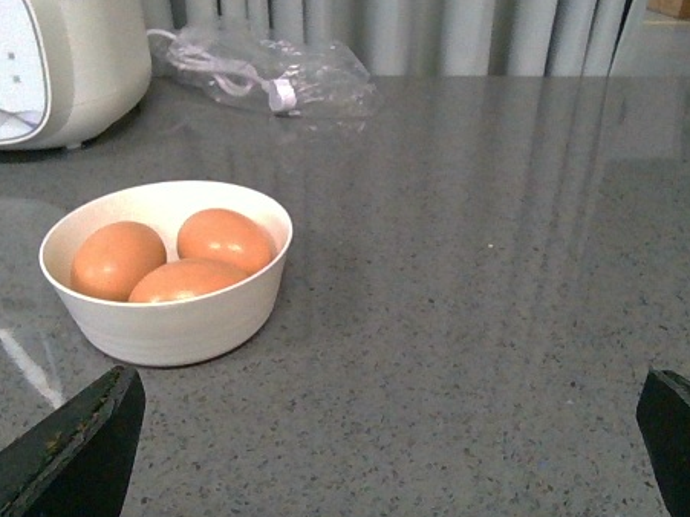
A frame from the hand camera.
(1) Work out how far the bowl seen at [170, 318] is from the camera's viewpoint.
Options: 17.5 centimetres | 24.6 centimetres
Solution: 24.6 centimetres
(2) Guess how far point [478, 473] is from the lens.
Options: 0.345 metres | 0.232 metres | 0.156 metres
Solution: 0.232 metres
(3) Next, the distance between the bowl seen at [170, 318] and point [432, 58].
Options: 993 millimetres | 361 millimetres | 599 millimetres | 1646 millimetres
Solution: 599 millimetres
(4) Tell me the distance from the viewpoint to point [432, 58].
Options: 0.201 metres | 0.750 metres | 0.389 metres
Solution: 0.750 metres
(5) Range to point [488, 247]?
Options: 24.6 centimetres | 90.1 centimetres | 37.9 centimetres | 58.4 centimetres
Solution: 37.9 centimetres
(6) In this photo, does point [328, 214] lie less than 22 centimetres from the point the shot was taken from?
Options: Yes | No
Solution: No
